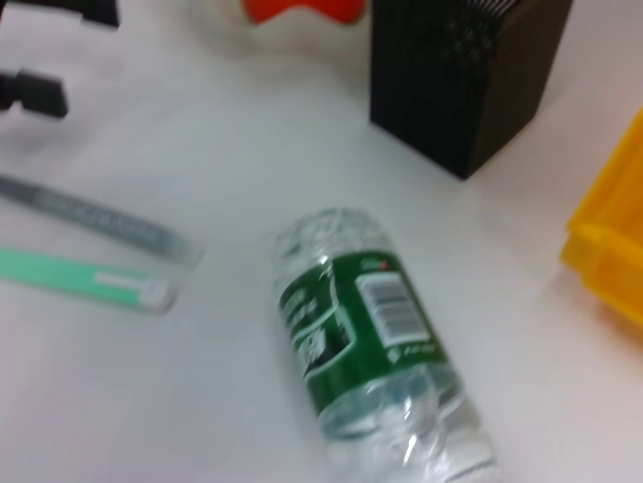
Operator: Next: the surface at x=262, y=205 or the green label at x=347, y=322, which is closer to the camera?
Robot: The green label at x=347, y=322
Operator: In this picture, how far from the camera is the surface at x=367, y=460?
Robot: Approximately 0.217 m
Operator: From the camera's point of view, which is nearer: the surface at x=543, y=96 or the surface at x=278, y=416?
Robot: The surface at x=278, y=416
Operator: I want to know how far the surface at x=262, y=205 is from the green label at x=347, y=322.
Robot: Approximately 0.129 m
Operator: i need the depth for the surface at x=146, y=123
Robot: Approximately 0.381 m
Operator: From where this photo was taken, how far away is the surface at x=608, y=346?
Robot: Approximately 0.287 m
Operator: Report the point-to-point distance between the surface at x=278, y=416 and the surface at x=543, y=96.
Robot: Approximately 0.250 m
